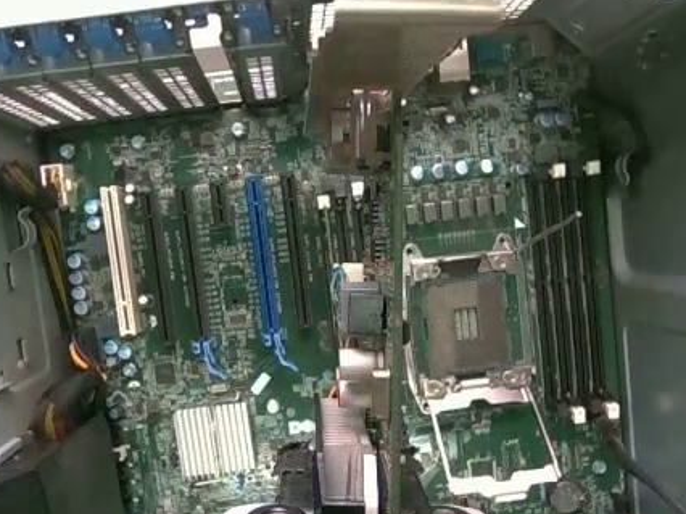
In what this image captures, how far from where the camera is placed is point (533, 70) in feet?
1.256

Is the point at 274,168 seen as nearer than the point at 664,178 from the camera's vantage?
No

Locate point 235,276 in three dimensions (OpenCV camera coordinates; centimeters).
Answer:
(-6.3, 1.2, 37.1)

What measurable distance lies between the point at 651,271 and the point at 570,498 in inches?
5.73

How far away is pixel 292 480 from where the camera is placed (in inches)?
5.15

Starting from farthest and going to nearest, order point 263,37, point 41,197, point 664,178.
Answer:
1. point 664,178
2. point 41,197
3. point 263,37

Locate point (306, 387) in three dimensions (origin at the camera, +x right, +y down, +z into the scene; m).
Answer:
(-0.022, 0.078, 0.376)

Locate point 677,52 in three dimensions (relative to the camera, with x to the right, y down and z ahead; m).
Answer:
(0.154, -0.094, 0.302)

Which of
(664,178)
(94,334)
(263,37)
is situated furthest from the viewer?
(94,334)

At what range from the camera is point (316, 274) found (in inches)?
14.68

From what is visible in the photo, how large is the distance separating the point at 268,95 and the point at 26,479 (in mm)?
227

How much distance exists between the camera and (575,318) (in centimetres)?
38.5

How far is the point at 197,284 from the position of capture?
367mm

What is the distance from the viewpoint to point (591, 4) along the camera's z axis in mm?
294

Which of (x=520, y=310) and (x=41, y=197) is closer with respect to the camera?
(x=41, y=197)

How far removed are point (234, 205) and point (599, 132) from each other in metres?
0.220

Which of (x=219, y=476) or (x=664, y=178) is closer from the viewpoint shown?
(x=664, y=178)

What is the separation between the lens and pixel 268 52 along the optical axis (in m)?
0.272

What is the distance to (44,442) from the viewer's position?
28.9 cm

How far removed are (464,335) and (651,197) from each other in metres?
0.126

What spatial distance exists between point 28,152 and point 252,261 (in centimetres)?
13.9

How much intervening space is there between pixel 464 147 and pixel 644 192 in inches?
3.96

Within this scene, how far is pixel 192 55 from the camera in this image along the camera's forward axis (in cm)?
26.6
